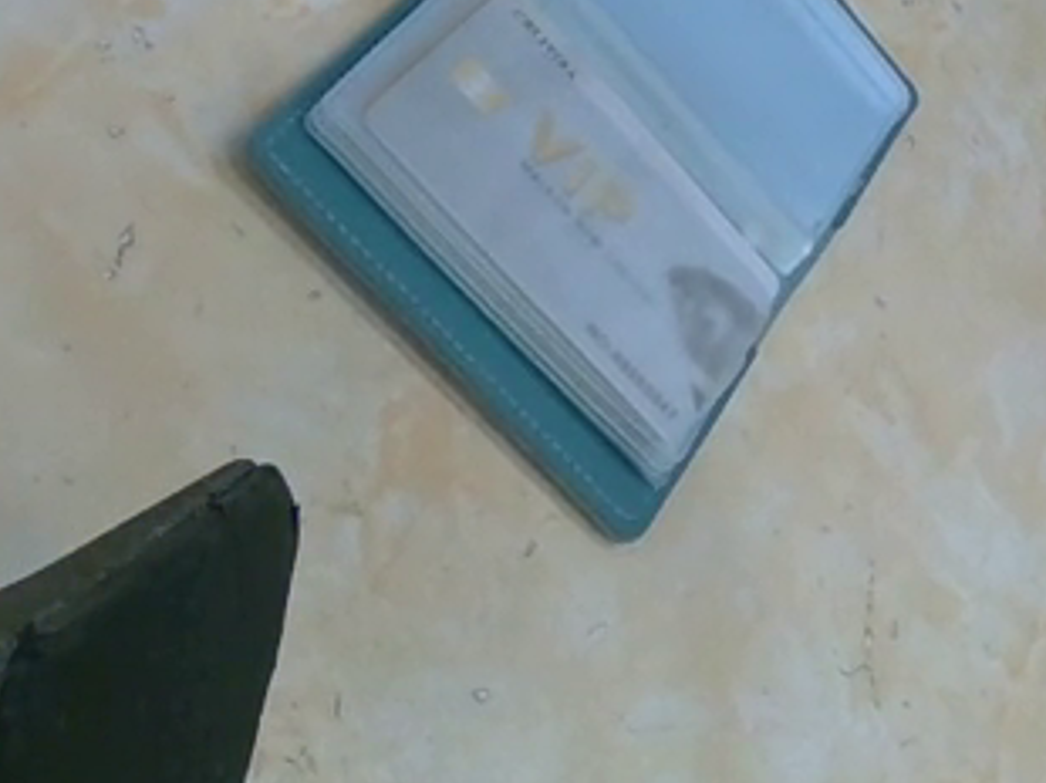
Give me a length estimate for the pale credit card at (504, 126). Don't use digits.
Nine centimetres.
